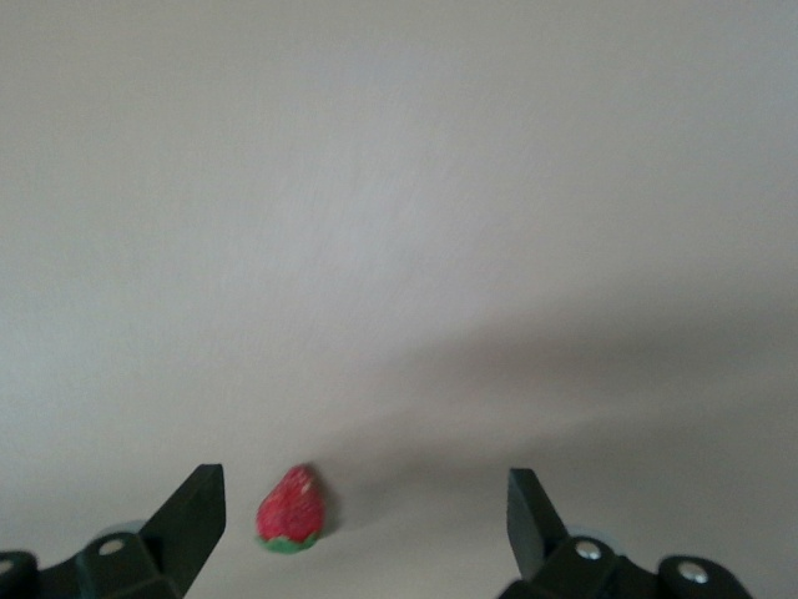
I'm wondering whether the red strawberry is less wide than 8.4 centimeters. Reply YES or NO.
YES.
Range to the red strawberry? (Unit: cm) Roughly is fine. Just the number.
23
